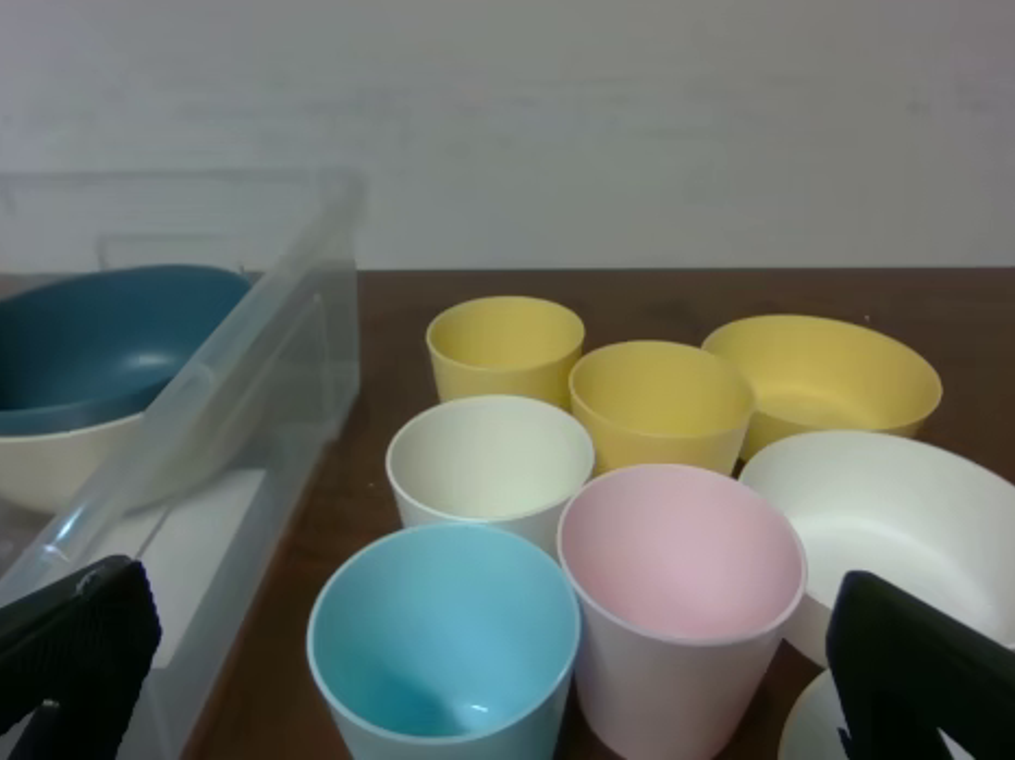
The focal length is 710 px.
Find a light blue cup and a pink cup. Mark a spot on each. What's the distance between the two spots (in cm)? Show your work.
Light blue cup: at (447, 608), depth ≈ 24.4 cm
Pink cup: at (685, 565), depth ≈ 26.1 cm
Difference in the image plane ≈ 8.7 cm
Depth difference = 26.1 - 24.4 = 1.7 cm
Distance = sqrt(difference in the image plane^2 + depth difference^2) = sqrt(8.7^2 + 1.7^2) = 8.9 cm
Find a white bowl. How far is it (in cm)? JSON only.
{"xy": [902, 512], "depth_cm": 32.2}
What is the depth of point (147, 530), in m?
0.200
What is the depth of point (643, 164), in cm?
56.8
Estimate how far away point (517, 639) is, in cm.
23.7
